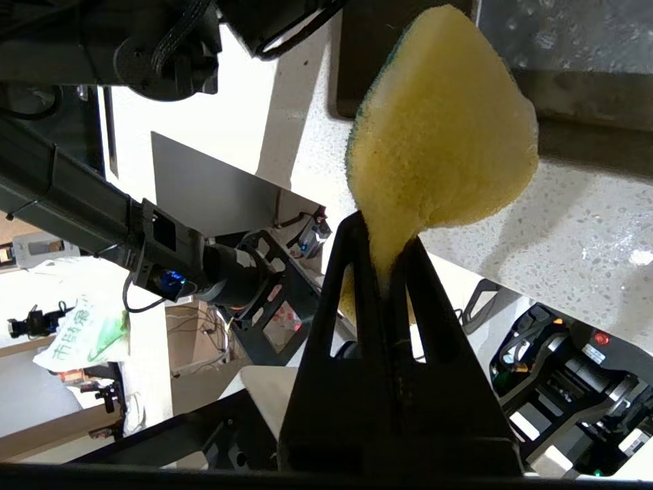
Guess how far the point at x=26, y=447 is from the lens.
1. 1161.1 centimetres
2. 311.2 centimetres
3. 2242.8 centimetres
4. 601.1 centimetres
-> 2. 311.2 centimetres
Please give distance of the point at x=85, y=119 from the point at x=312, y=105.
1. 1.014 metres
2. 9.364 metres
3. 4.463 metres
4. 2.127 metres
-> 1. 1.014 metres
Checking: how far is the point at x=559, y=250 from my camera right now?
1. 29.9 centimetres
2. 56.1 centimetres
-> 1. 29.9 centimetres
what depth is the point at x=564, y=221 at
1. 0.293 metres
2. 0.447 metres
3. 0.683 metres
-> 1. 0.293 metres
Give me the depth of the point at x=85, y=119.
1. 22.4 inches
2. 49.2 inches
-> 2. 49.2 inches
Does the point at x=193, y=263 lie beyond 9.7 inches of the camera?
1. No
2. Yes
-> 2. Yes
